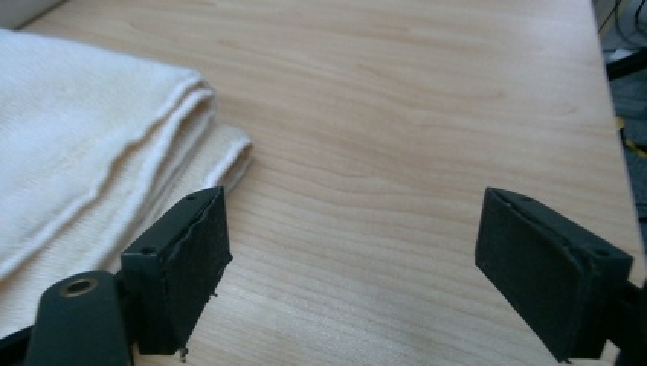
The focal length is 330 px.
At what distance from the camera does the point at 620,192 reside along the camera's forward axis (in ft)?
0.535

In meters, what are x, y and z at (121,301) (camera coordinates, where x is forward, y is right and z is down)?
(0.060, -0.037, 0.022)

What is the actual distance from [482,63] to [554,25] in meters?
0.082

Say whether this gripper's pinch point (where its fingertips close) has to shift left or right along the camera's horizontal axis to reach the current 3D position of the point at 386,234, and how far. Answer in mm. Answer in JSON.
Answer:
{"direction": "right", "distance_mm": 21}

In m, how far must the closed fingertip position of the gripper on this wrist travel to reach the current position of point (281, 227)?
0.057

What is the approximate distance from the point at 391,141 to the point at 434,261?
0.242ft

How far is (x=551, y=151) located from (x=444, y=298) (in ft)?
0.355

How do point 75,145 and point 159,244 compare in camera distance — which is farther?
point 75,145

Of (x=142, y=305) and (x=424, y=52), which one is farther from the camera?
(x=424, y=52)

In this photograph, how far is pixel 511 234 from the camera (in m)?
0.079

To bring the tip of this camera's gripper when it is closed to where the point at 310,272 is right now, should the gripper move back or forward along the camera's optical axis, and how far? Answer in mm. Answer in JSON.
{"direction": "forward", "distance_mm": 33}

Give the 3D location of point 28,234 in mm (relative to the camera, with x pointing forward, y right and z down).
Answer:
(115, -103, 18)

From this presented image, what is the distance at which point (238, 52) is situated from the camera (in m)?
0.250

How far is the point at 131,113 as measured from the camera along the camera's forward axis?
0.147 metres

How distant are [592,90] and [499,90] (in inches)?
2.25

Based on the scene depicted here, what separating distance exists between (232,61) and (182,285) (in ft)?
0.690

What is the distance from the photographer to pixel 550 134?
0.615 ft

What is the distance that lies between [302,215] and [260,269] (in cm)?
3.3

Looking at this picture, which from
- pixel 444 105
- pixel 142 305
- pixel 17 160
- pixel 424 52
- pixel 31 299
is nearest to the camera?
pixel 142 305

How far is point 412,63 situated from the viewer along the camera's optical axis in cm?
23.3

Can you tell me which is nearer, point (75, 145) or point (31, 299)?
point (31, 299)

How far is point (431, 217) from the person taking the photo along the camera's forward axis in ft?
0.523

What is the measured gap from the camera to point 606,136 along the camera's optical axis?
0.185m

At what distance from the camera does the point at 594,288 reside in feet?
0.199

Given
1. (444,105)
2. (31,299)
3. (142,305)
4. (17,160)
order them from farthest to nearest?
1. (444,105)
2. (17,160)
3. (31,299)
4. (142,305)

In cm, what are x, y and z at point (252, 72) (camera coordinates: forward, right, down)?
(23.5, -5.0, -7.8)

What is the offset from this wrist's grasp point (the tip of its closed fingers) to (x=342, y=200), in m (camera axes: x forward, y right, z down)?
(0.055, 0.001, 0.002)
